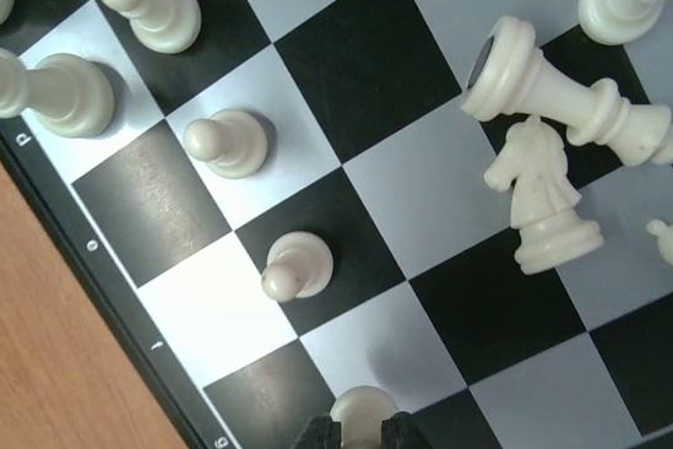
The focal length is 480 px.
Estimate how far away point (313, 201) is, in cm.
11.5
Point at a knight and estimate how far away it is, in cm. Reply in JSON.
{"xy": [549, 200], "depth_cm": 9.8}
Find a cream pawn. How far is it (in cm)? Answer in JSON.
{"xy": [363, 414], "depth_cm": 9.8}
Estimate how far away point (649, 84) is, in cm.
10.1
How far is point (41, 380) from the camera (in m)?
0.155
